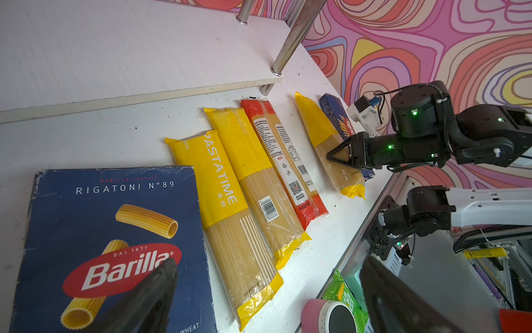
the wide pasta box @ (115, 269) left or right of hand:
left
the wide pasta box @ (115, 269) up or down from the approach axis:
down
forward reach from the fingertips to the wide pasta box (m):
0.052
